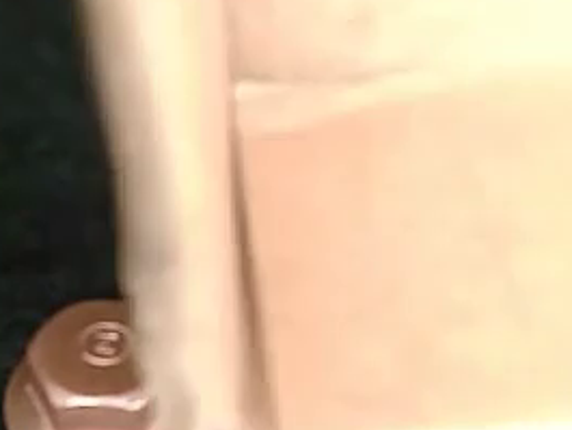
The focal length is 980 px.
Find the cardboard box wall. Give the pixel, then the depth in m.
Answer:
(555, 273), 0.083 m

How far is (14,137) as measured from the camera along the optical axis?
9.5 cm

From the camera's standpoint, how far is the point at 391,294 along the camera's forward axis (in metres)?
0.08

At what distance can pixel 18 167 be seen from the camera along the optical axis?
9.7cm

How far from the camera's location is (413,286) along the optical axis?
83mm

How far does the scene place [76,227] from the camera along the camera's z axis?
100 mm

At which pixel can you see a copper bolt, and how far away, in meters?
(96, 402), 0.090 meters

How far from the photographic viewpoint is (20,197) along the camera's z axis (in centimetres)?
9.8

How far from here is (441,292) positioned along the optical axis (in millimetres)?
83
